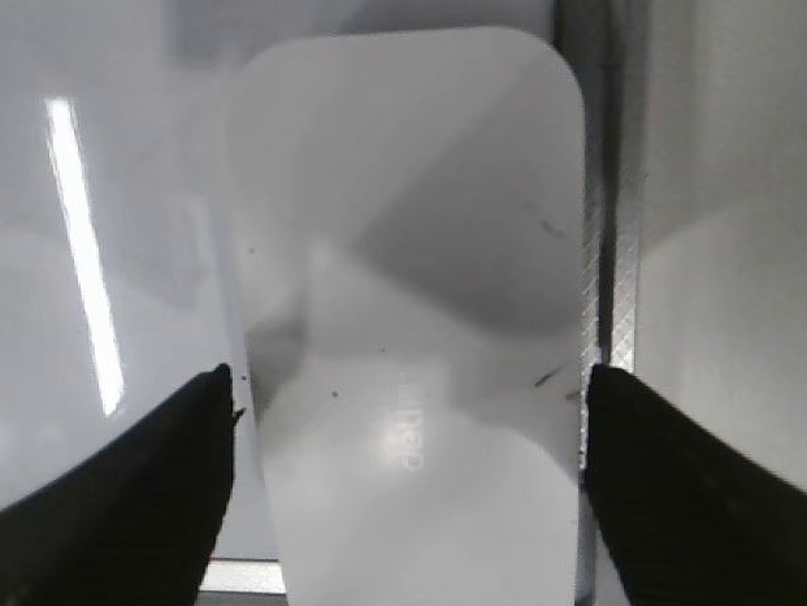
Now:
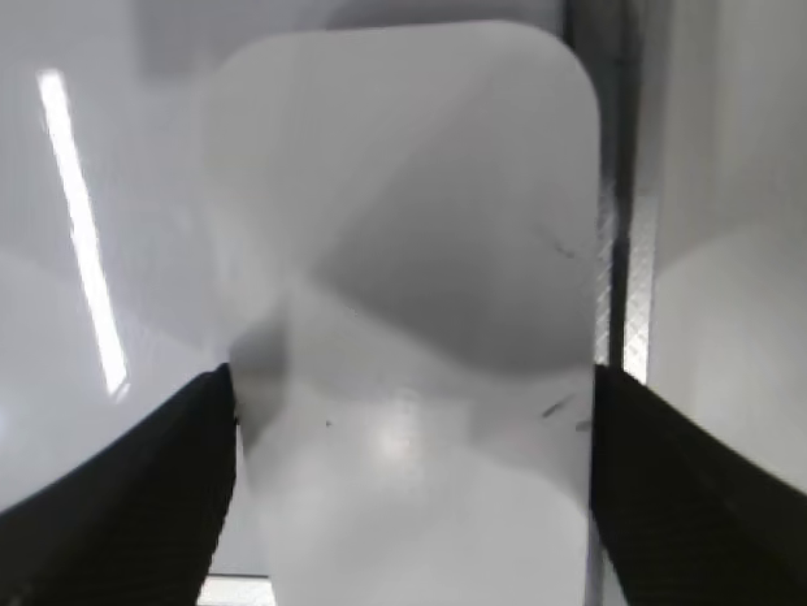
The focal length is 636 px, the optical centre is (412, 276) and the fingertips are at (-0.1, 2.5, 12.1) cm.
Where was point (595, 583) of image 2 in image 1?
[589, 564]
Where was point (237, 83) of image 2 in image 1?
[258, 83]
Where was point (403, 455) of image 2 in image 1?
[403, 425]
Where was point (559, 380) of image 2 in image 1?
[549, 348]
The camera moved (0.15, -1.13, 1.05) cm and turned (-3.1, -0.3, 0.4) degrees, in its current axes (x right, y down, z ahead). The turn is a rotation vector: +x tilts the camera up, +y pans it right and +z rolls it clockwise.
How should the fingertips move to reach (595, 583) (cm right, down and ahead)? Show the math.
In image 1: (589, 564)
Lens distortion: small
Corrected for the turn = (589, 564) rotated by (3.1, 0.3, -0.4) degrees = (590, 523)
Shift in y = 523 − 583 = -60 px
Pixels from centre = 523 − 276 = 247 px
Depth = (focal length × move down − pixels from centre × move ahead) ÷ shift = (636 × (-1.13) − 247 × 1.05) ÷ (-60) = (-718.68 − 259.35) ÷ (-60) = -978.03 ÷ (-60) = 16.3 cm
Right of the camera = (x − centre x) × depth ÷ focal length = (595 − 412) × 16.3 ÷ 636 = 4.7 cm
Down from the camera = (y − centre y) × depth ÷ focal length = (583 − 276) × 16.3 ÷ 636 = 7.9 cm
From the fingertips = (right, down, depth) − fingertips = (4.7, 7.9, 16.3) − (-0.1, 2.5, 12.1) = (4.8, 5.4, 4.2) cm
Between the fingers? no
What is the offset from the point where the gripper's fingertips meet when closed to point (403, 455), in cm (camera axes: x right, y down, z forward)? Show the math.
In image 1: (403, 425)
Lens distortion: small
Corrected for the turn = (403, 425) rotated by (3.1, 0.3, -0.4) degrees = (407, 389)
Shift in y = 389 − 455 = -66 px
Pixels from centre = 389 − 276 = 113 px
Depth = (focal length × move down − pixels from centre × move ahead) ÷ shift = (636 × (-1.13) − 113 × 1.05) ÷ (-66) = (-718.68 − 118.65) ÷ (-66) = -837.33 ÷ (-66) = 12.7 cm
Right of the camera = (x − centre x) × depth ÷ focal length = (403 − 412) × 12.7 ÷ 636 = -0.2 cm
Down from the camera = (y − centre y) × depth ÷ focal length = (455 − 276) × 12.7 ÷ 636 = 3.6 cm
From the fingertips = (right, down, depth) − fingertips = (-0.2, 3.6, 12.7) − (-0.1, 2.5, 12.1) = (-0.1, 1.1, 0.6) cm
Between the fingers? maybe
